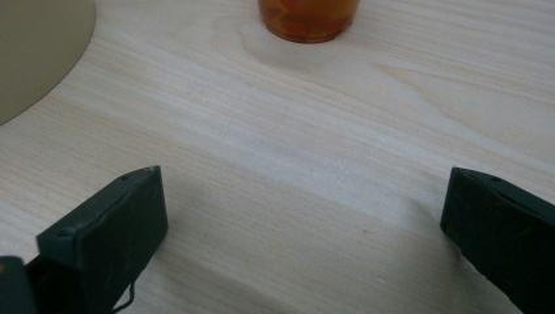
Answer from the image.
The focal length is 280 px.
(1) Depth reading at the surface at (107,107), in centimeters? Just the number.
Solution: 11.9
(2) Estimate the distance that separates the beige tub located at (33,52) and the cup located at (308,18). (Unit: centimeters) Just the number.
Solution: 11.4
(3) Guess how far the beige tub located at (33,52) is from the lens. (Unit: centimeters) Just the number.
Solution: 11.4
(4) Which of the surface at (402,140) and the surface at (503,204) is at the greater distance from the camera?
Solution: surface at (402,140)
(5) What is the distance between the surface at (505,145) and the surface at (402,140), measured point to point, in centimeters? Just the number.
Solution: 4.1
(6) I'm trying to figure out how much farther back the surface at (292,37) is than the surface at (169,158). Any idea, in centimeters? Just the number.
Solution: 2.6
